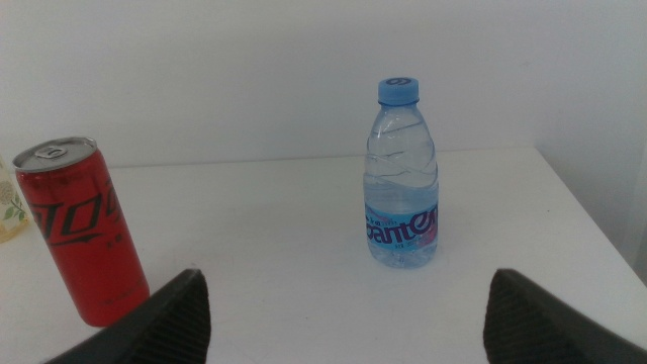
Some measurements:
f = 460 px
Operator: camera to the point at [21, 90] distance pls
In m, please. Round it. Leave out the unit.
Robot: 0.63
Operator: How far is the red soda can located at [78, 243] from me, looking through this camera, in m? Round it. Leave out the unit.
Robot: 0.33
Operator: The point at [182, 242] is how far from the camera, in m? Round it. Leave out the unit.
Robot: 0.48
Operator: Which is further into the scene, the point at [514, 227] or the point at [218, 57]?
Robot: point at [218, 57]
